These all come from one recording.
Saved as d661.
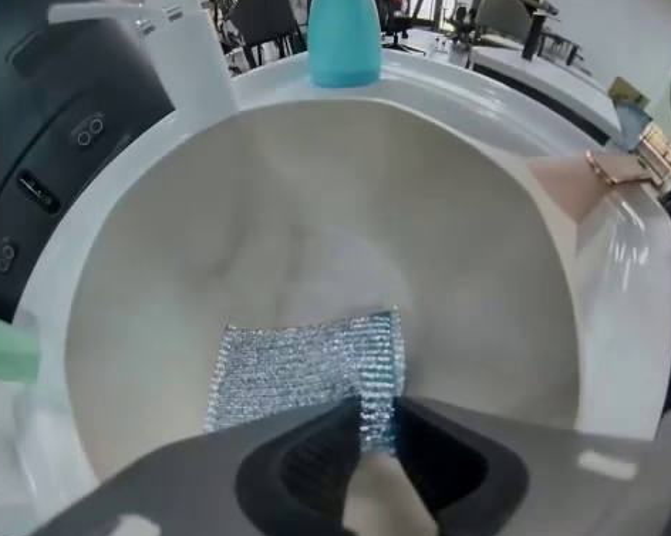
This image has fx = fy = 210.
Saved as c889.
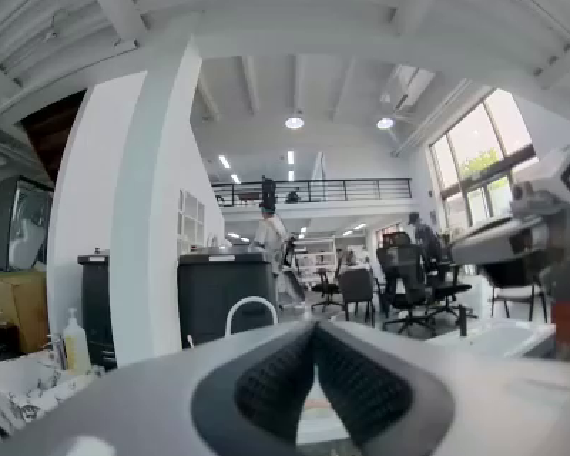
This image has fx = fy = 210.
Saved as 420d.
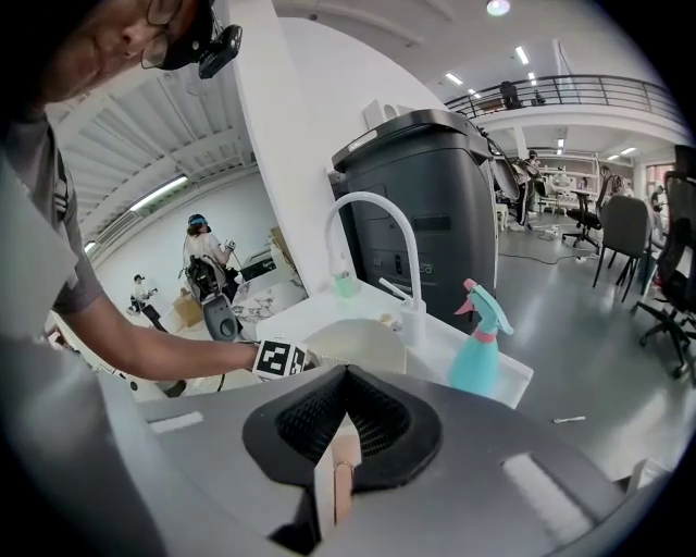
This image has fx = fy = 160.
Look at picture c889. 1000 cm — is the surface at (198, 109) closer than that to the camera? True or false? True.
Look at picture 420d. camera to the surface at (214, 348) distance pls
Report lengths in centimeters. 22.6
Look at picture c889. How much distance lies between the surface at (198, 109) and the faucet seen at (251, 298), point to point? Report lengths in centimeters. 676.6
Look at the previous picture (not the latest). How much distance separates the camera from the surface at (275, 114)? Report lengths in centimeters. 637.8
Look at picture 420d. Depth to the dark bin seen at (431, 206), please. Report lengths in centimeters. 44.6
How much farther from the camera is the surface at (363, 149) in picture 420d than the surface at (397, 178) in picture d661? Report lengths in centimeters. 31.5
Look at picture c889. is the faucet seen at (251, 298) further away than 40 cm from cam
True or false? True.
